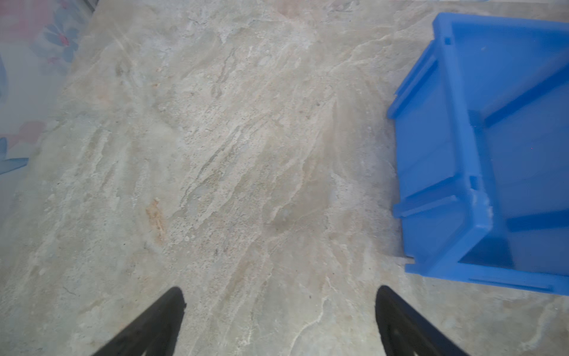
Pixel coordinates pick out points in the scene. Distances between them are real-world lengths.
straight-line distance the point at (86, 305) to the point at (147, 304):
7.1 centimetres
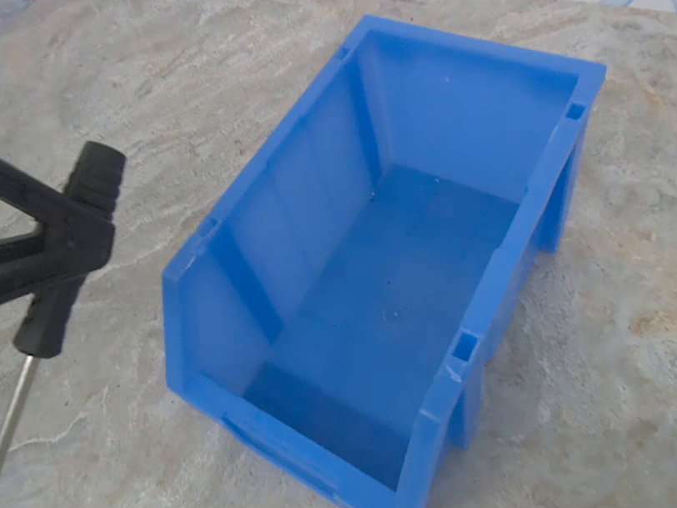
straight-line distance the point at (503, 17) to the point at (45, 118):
45.0 centimetres
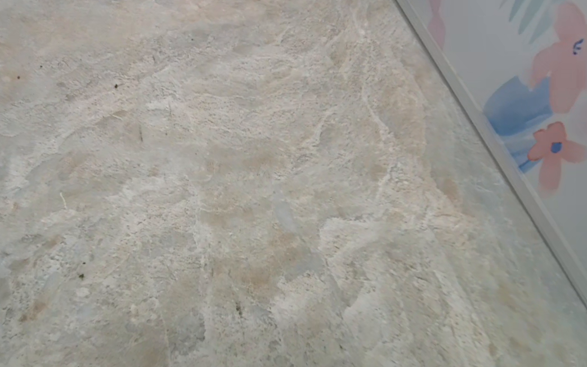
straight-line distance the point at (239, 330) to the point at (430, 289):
10.7 centimetres
